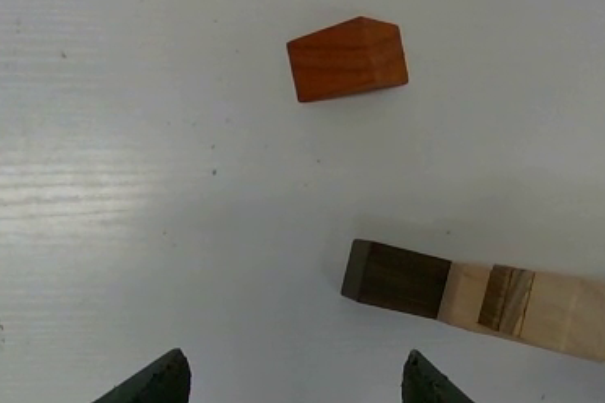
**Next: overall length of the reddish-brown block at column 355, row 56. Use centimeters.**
5.7

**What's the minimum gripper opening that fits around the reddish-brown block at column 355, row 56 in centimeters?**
3.1

